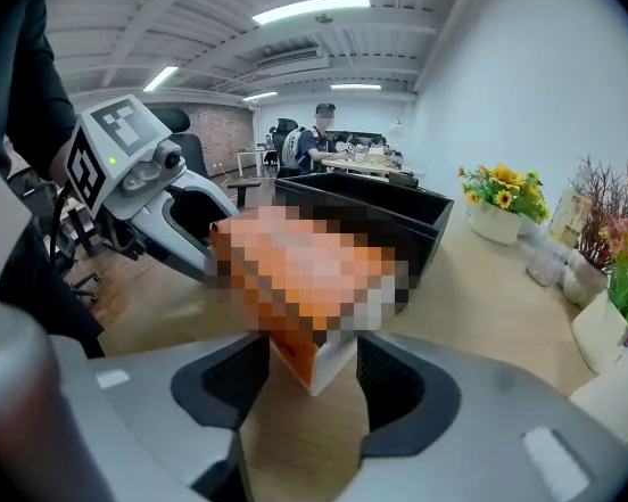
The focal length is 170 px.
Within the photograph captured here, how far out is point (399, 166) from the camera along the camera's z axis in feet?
4.200

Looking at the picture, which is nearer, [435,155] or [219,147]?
[435,155]

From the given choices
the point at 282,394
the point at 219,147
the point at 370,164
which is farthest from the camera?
the point at 219,147

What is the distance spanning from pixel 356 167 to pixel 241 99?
5.753 metres

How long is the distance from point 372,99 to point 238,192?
4.714 metres

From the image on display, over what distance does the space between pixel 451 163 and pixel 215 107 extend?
20.483ft

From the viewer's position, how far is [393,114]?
3.462 metres

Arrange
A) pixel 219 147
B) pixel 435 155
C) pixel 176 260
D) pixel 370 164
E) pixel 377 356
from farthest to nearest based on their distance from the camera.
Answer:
pixel 219 147
pixel 435 155
pixel 370 164
pixel 176 260
pixel 377 356

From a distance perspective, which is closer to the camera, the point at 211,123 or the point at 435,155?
the point at 435,155

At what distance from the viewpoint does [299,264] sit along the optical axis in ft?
0.345

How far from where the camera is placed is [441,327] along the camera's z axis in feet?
0.462

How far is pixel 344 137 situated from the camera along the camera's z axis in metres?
3.399

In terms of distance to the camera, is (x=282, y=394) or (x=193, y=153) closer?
(x=282, y=394)

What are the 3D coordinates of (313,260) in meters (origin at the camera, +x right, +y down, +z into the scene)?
(0.000, 0.006, 0.108)

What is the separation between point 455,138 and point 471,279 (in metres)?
2.287

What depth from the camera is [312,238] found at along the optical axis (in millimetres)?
124

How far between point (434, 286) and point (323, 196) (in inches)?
6.90

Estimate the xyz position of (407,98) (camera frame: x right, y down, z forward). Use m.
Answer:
(2.393, -3.867, 3.107)

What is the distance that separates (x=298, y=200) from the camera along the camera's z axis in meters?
0.200

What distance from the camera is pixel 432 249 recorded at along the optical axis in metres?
0.120

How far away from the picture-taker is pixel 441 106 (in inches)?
66.09

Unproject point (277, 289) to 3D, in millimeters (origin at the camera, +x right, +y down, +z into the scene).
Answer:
(-21, 22, 93)

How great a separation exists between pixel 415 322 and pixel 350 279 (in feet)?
0.352
